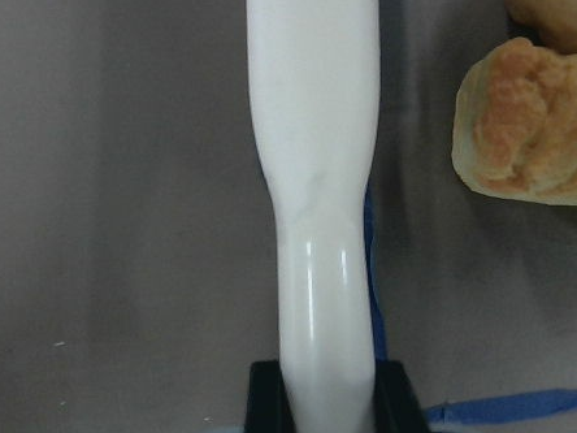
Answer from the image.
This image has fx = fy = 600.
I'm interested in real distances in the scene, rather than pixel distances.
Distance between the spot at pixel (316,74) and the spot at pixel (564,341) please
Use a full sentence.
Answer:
Between the spot at pixel (316,74) and the spot at pixel (564,341), the distance is 15.8 centimetres.
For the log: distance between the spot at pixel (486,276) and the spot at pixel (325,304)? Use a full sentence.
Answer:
The spot at pixel (486,276) and the spot at pixel (325,304) sit about 11.1 centimetres from each other.
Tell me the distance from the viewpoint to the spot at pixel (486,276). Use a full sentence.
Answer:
The spot at pixel (486,276) is at a depth of 24.2 centimetres.
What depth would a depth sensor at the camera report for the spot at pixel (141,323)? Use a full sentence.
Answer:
From where the picture was taken, the spot at pixel (141,323) is about 22.0 centimetres away.
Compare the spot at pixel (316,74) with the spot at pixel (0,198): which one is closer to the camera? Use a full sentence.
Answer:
The spot at pixel (316,74) and the spot at pixel (0,198) differ in depth, and the closer of them is the spot at pixel (316,74).
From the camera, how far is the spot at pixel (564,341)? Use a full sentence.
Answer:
The estimated depth of the spot at pixel (564,341) from the camera is 24.5 centimetres.
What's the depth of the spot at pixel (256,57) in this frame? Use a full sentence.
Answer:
Measured from the camera, the spot at pixel (256,57) is 16.9 centimetres away.
